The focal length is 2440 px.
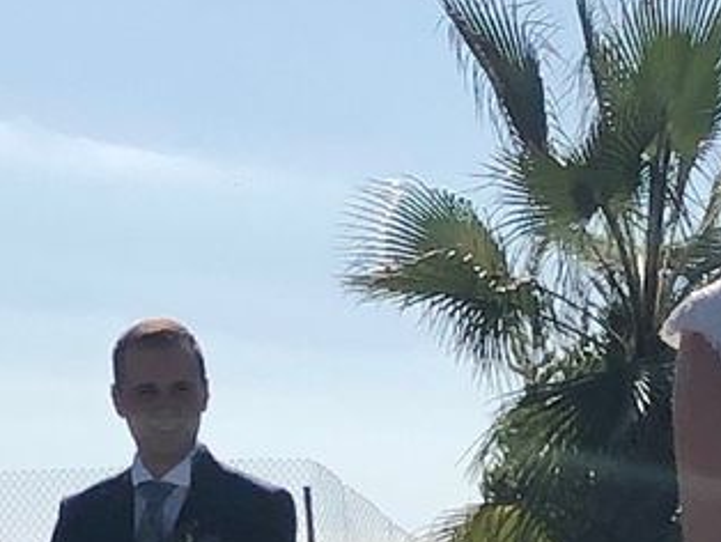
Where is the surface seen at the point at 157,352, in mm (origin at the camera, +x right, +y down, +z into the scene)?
(-427, 171, 5119)

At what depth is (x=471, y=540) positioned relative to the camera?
1192cm

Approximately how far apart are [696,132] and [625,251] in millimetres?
735

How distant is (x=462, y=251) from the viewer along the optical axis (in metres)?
12.1

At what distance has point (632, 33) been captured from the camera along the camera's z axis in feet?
38.6

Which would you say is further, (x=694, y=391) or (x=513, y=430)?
(x=513, y=430)

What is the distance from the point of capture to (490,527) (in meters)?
11.9

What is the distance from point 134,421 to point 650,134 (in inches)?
272

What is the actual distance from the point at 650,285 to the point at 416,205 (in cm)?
128

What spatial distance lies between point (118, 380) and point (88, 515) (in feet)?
0.98

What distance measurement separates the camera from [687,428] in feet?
6.34

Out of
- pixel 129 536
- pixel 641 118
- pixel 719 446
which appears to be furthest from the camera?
pixel 641 118

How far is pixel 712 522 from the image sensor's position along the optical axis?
6.18 feet

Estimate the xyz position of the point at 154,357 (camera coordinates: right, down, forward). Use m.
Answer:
(-0.43, 0.18, 5.12)

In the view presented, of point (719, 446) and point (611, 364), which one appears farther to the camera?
point (611, 364)

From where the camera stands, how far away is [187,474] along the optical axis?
5.18 meters

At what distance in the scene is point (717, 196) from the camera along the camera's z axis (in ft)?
39.2

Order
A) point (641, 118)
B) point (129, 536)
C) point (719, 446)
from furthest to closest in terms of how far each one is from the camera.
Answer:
point (641, 118)
point (129, 536)
point (719, 446)

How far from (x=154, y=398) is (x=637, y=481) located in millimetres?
6810

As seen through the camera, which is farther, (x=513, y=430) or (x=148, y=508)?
(x=513, y=430)

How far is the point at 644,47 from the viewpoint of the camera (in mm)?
11704

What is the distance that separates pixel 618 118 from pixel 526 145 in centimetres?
56

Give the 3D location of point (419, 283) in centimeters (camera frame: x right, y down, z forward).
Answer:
(29, 6, 1218)
